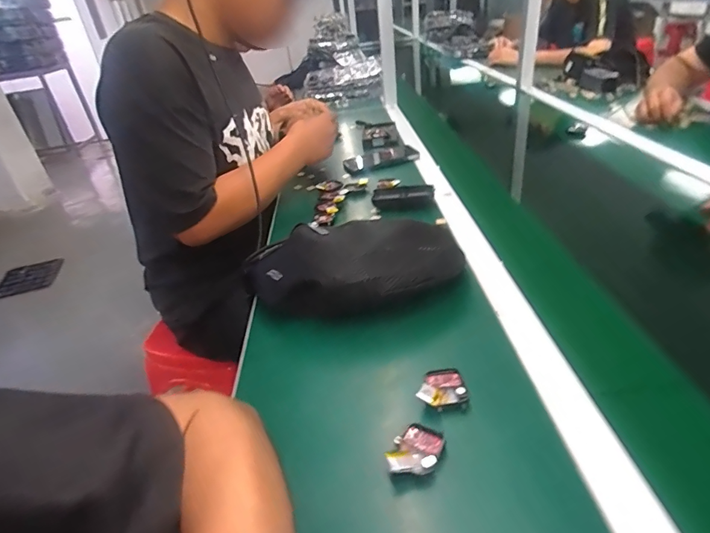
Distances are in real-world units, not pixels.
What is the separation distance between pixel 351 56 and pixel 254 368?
2.096 m

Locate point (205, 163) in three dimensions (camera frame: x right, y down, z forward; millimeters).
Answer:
(-235, -162, 676)

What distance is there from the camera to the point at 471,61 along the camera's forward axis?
1.913 metres

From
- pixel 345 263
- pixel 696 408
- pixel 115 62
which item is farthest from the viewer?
pixel 696 408

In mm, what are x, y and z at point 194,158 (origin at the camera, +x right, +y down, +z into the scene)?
(-249, -168, 667)

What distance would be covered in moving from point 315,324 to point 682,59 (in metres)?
1.267

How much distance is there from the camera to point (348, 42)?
7.343ft

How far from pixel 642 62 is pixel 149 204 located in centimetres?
149.3

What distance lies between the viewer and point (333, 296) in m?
0.488

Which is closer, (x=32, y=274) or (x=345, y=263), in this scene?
(x=345, y=263)

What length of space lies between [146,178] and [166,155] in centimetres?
5.8

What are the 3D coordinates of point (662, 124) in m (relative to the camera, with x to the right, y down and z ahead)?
(0.692, -0.319, 0.964)

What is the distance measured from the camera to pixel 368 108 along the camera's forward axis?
145.7 centimetres

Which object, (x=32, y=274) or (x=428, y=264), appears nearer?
(x=428, y=264)

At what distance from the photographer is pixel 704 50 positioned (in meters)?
1.099

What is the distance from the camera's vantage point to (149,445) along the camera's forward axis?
23.3cm

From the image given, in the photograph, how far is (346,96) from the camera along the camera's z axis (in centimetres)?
147.3

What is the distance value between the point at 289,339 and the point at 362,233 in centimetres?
16.1

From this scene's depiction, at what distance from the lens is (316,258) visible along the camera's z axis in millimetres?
488

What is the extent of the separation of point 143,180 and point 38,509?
1.957ft

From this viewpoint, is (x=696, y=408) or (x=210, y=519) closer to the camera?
(x=210, y=519)

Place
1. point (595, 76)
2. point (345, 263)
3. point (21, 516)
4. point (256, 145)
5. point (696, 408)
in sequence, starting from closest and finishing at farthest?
point (21, 516), point (345, 263), point (256, 145), point (696, 408), point (595, 76)

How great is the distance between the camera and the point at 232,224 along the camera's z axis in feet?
2.433
